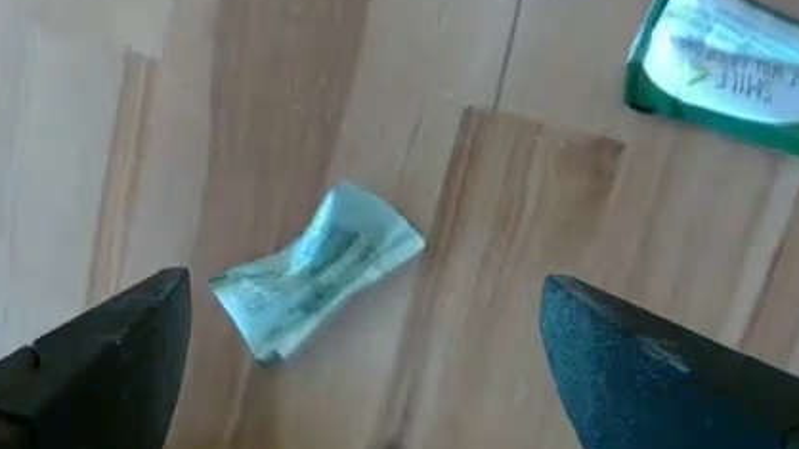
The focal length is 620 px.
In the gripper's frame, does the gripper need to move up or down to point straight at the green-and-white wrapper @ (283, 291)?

down

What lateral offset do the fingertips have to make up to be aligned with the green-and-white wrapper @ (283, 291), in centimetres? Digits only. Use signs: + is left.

+2.1

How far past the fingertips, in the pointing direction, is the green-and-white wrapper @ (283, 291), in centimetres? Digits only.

6.6

